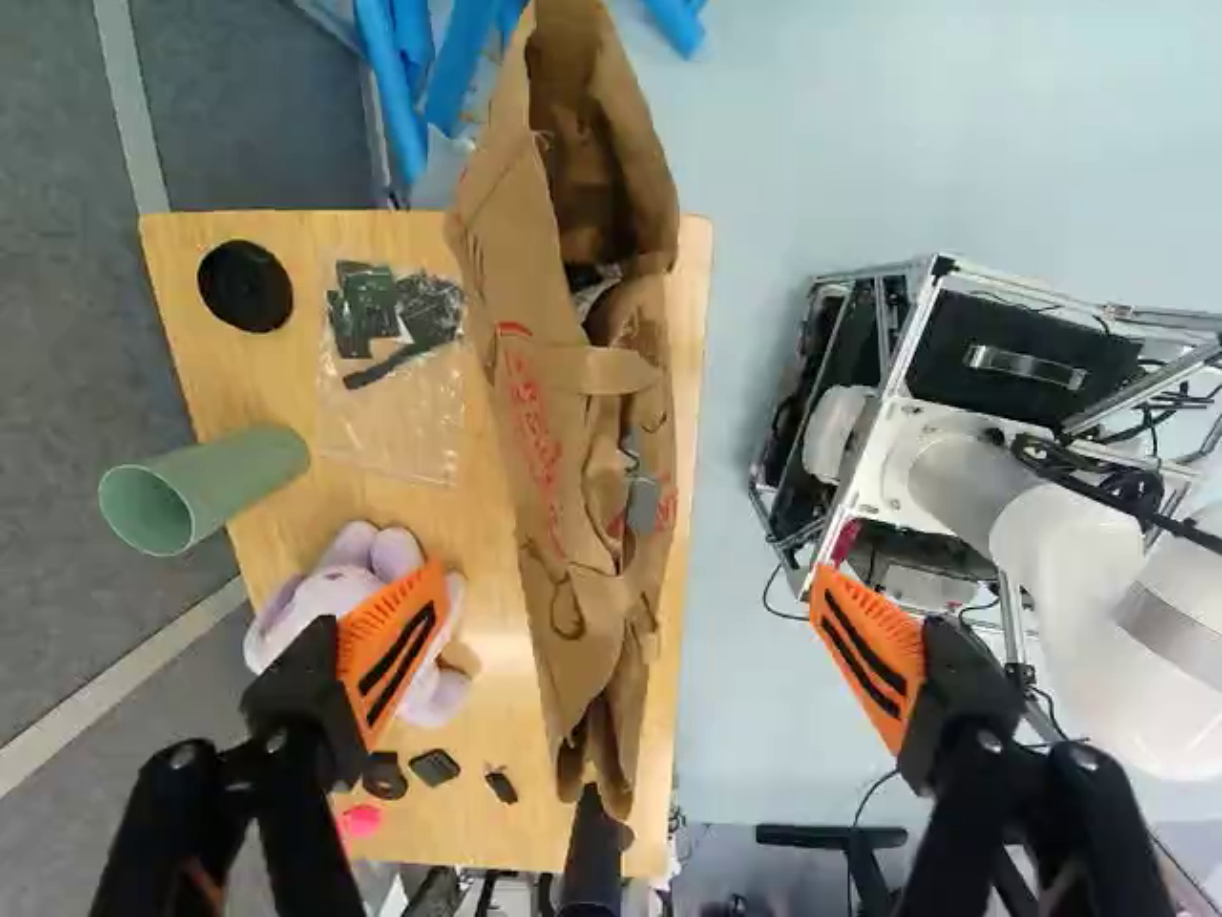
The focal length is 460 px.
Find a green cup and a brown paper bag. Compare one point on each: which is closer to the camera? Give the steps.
Green cup: pixel (163, 505), depth ≈ 43.6 cm
Brown paper bag: pixel (566, 182), depth ≈ 24.8 cm
Comparison: 24.8 < 43.6
Closer to the camera: brown paper bag
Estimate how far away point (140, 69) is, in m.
0.480
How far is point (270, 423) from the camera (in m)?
0.534
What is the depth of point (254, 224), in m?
0.460
